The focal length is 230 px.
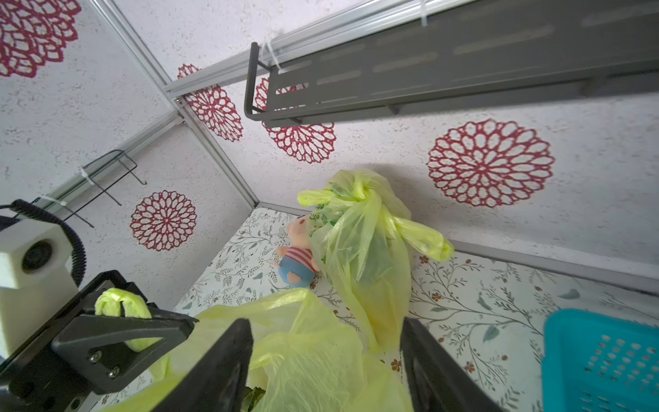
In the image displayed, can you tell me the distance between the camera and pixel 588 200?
33.4 centimetres

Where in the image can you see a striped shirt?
(298, 256)

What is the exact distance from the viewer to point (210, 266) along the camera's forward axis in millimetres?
737

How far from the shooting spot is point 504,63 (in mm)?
206

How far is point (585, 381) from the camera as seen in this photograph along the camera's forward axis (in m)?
0.295

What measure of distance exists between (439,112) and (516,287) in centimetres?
30.8

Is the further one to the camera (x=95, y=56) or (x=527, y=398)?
(x=95, y=56)

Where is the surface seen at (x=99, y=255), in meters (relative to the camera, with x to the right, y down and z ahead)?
(-0.578, 0.127, 0.585)

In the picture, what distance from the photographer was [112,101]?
57.0 cm

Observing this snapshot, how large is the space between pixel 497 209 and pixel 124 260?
897 mm

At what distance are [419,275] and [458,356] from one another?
0.454ft

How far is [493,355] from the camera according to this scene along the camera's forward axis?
349 millimetres

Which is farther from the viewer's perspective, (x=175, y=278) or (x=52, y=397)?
(x=175, y=278)

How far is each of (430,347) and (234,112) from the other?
2.116 feet

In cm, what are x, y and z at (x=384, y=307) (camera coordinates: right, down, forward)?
(8.7, 14.8, 34.6)

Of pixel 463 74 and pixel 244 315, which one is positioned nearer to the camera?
pixel 463 74

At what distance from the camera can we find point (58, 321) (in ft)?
0.567

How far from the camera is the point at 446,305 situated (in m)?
0.416
